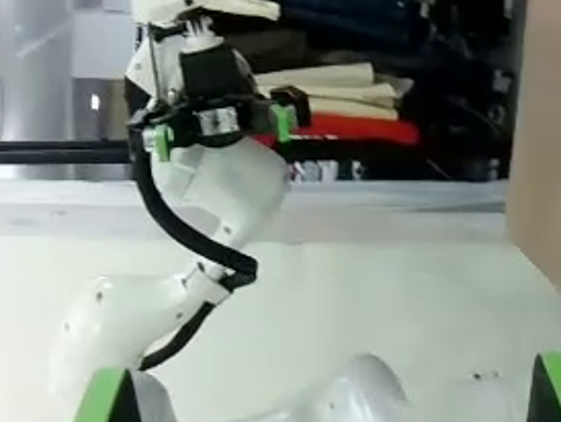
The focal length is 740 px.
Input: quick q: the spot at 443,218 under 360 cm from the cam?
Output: Yes
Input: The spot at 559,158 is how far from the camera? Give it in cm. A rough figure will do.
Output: Around 88 cm.
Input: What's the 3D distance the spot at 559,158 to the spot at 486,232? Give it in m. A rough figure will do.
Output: Somewhere around 1.27 m.
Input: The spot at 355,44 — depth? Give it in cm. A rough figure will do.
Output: It's 197 cm away.
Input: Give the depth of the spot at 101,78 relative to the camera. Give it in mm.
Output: Roughly 5791 mm from the viewpoint.
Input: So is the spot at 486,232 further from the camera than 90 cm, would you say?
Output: Yes
